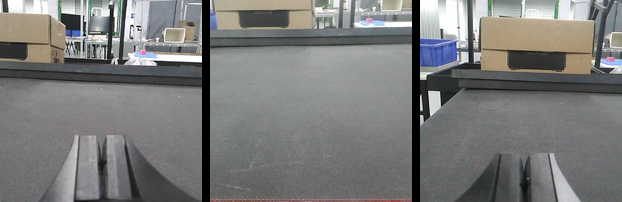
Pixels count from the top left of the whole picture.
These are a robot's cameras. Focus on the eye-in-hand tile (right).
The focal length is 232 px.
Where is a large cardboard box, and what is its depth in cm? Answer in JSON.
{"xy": [537, 45], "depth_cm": 93.0}
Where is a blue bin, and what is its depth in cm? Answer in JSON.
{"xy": [422, 52], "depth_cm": 143.4}
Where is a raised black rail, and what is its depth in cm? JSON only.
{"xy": [563, 80], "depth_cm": 93.9}
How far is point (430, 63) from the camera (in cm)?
145.0
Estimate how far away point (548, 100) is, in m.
0.84
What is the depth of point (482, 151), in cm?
47.5
